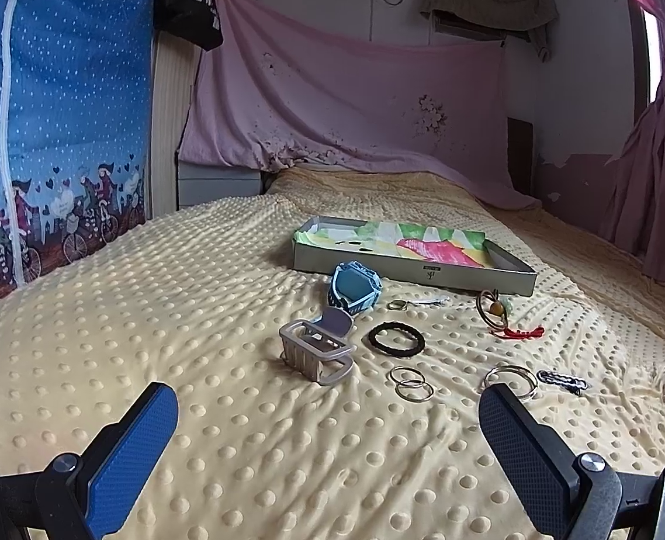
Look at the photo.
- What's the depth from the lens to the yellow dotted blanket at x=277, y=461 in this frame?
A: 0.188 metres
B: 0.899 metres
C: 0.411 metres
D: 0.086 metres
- A
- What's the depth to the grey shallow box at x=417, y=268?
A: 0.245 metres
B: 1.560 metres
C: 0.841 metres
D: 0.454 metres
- D
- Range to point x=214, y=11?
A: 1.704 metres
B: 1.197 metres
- B
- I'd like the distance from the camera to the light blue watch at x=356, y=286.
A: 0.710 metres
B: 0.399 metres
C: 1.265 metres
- B
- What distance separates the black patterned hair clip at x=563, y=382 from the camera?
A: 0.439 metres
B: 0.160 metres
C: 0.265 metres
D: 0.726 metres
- C
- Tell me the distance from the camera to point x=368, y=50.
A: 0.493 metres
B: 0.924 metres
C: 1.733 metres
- C
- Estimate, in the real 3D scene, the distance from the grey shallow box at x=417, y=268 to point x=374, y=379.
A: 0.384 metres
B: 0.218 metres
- B
